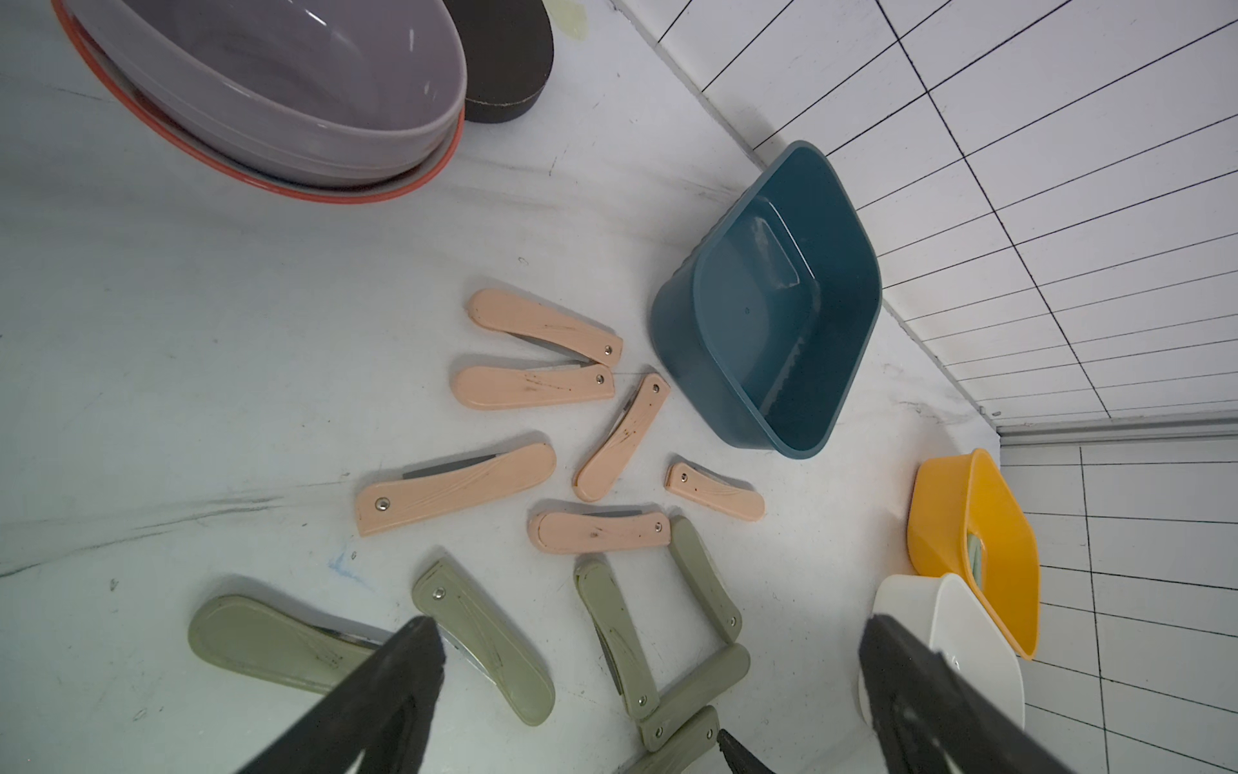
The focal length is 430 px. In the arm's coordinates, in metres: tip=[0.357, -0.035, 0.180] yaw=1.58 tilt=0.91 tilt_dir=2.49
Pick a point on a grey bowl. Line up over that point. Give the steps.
Grey bowl: pixel (320, 89)
Where the gripper would land: (441, 550)
Offset right in the picture ≈ -0.074 m
Offset up in the picture ≈ 0.191 m
Picture right, in the arm's axes = (cos(yaw), sin(yaw)) = (cos(1.58), sin(1.58)) = (-0.009, 1.000)
Picture up, in the arm's axes = (-sin(yaw), cos(yaw)) = (-1.000, -0.009)
Move = offset right × picture right + offset up × picture up = -0.074 × (-0.009, 1.000) + 0.191 × (-1.000, -0.009) = (-0.190, -0.076) m
New position = tip + move = (0.357, -0.035) + (-0.190, -0.076) = (0.167, -0.111) m
Distance to move = √((-0.190)² + (-0.076)²) = 0.205 m
Lined up already (within 0.02 m)? 0.205 ≥ 0.02, so no
